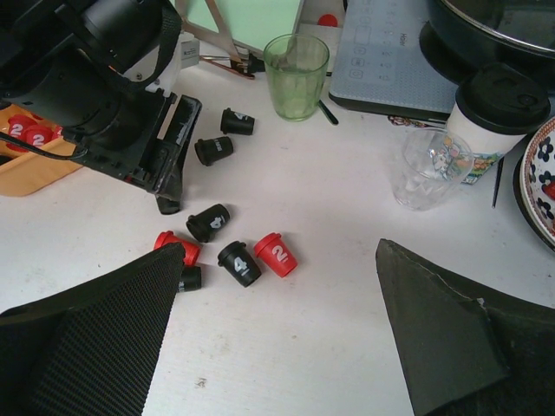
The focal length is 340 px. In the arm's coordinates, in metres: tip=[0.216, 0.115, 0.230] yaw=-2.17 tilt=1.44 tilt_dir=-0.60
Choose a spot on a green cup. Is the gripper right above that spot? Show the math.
Green cup: pixel (296, 58)
Where the gripper would land: (287, 347)
Error right in the picture ≈ 0.022 m
Error up in the picture ≈ 0.359 m
Picture right, in the arm's axes = (cos(yaw), sin(yaw)) = (cos(-2.17), sin(-2.17)) = (-0.564, -0.826)
Picture up, in the arm's axes = (-sin(yaw), cos(yaw)) = (0.826, -0.564)
Move = error right × picture right + error up × picture up = 0.022 × (-0.564, -0.826) + 0.359 × (0.826, -0.564) = (0.284, -0.221) m
Target = tip + move = (0.216, 0.115) + (0.284, -0.221) = (0.500, -0.106) m
Length of the move = √(0.284² + (-0.221)²) = 0.360 m
Lined up (within 0.02 m)? 0.360 ≥ 0.02, so no
